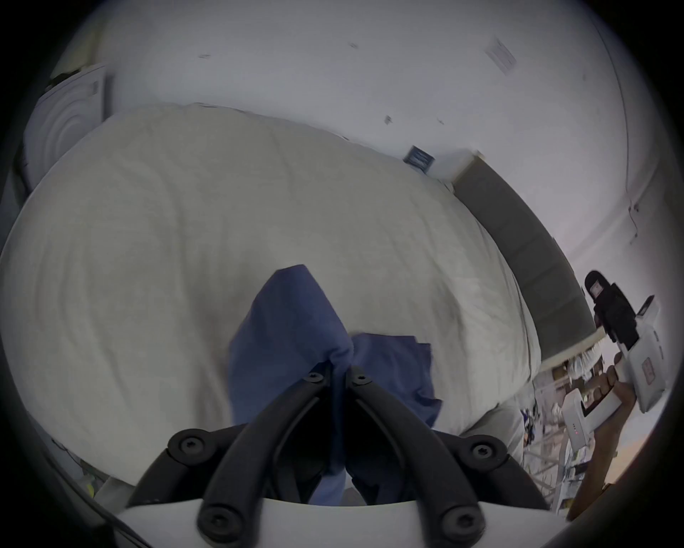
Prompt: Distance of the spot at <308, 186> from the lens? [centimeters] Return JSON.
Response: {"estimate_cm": 46.1}

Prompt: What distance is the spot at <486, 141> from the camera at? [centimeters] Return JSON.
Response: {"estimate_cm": 89.6}

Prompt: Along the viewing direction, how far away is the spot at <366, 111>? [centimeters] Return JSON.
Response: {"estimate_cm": 79.3}

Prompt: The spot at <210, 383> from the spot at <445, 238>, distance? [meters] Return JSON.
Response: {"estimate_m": 0.716}

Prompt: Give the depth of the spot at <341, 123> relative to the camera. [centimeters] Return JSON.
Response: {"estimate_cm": 83.8}

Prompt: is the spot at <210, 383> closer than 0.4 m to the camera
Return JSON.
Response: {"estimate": true}

